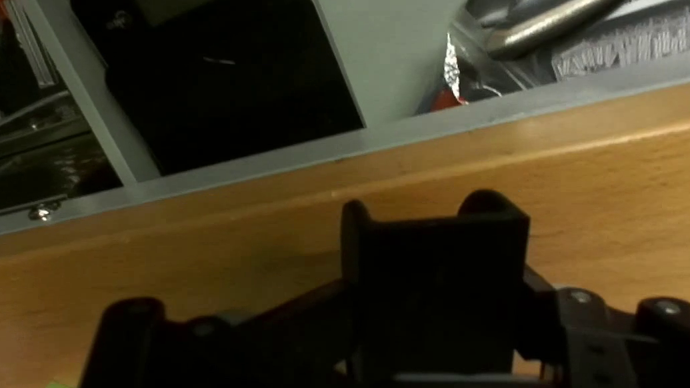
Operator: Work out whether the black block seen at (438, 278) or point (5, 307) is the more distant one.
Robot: Point (5, 307) is deeper.
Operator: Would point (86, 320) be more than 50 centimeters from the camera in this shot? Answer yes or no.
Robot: no
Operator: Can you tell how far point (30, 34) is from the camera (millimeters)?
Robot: Estimated at 1111 millimeters.
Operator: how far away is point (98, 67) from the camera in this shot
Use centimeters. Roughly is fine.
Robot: It's 33 centimeters away.
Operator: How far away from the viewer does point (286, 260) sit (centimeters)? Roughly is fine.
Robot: 25 centimeters.
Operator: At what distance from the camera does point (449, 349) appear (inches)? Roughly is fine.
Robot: Roughly 6 inches from the viewpoint.
